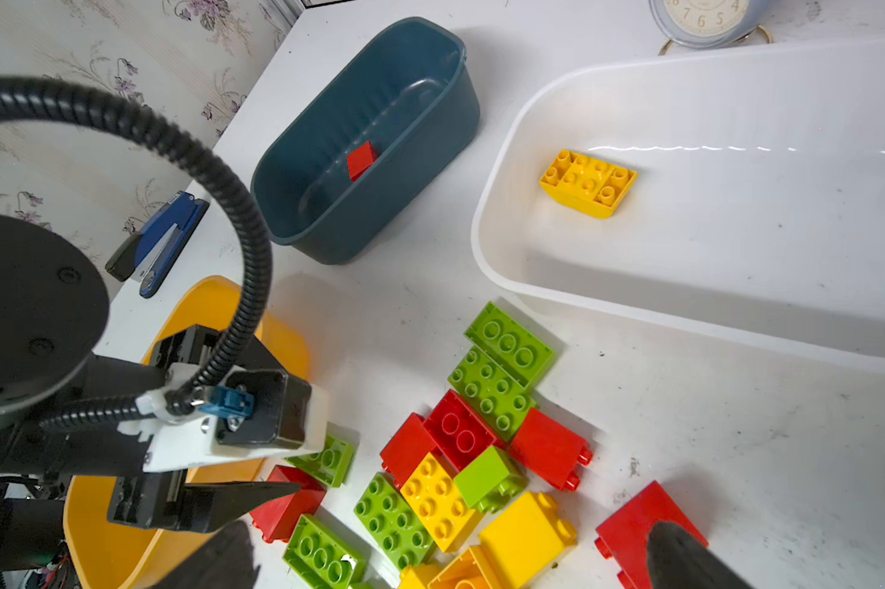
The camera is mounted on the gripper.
Prompt: Toward the white tray @ x=811, y=229: must the oblong green lego @ x=481, y=380 shift left or right in the frame?
A) left B) right
Response: B

Prompt: In the photo, compared with the green brick @ x=384, y=513, is the oblong green lego @ x=481, y=380 down or up?
A) up B) down
Response: A

Prompt: From the camera's view, to reach the white tray @ x=811, y=229, which way must the yellow brick @ x=529, y=535 travel horizontally?
A) left B) right
Response: B

Prompt: For reaching the green brick @ x=384, y=513, does the white tray @ x=811, y=229 go up or down in the picture?
A) up B) down
Response: B

Prompt: Using the yellow brick @ x=529, y=535 as the anchor, which vertical direction in the image is the oblong green lego @ x=481, y=380? Pick up or down.
A) down B) up
Response: B

Prompt: Looking at the picture, are the fingertips to the right or to the left of the green brick @ x=384, y=513?
A) right B) left
Response: A

